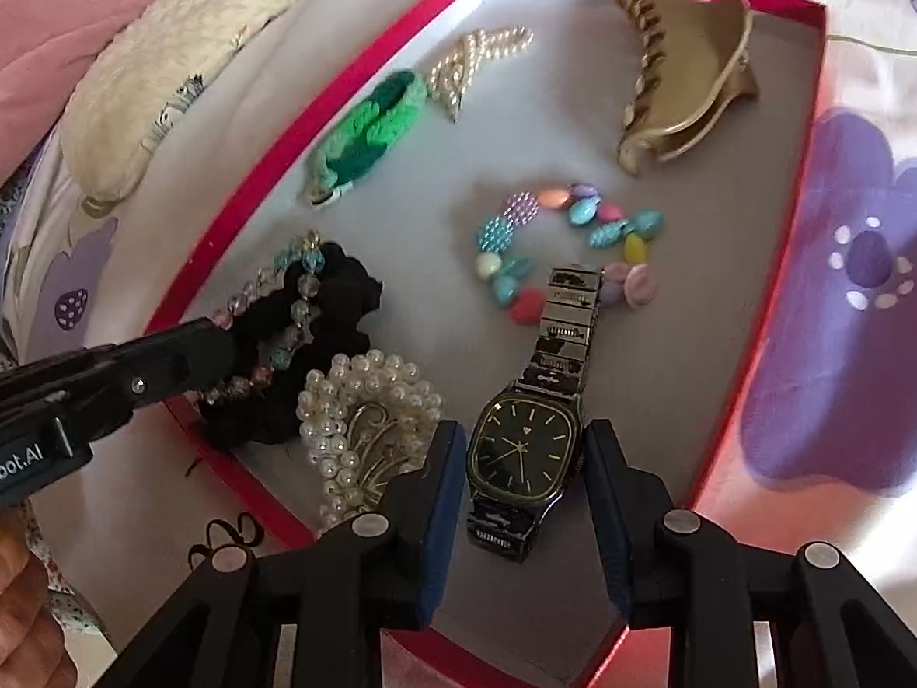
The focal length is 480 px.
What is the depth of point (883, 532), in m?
0.092
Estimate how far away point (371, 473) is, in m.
0.131
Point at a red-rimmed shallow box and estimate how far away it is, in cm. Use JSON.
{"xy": [524, 635], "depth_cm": 10.9}
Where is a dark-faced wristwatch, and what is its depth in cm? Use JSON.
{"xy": [524, 438], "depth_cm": 12.6}
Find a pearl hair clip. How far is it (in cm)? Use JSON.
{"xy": [451, 77], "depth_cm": 21.3}
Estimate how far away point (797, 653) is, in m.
0.052
